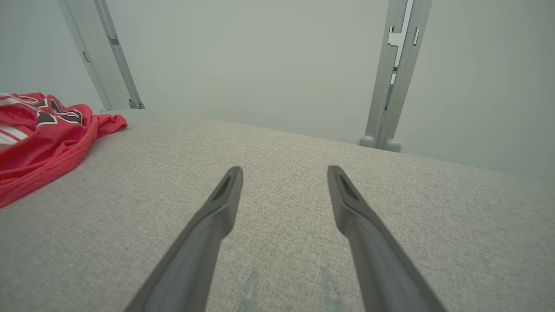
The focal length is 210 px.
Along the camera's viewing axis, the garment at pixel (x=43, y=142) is 24.5cm out.
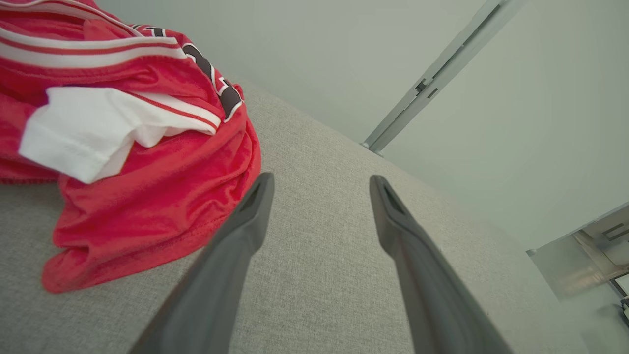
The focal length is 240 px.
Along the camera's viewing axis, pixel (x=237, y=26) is 56.9cm out.
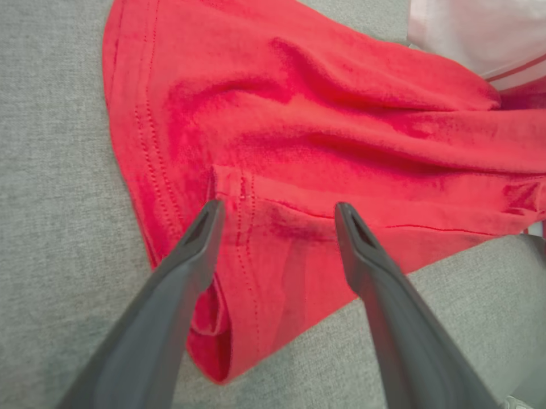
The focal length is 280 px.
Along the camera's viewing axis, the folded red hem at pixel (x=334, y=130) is 14.7cm out.
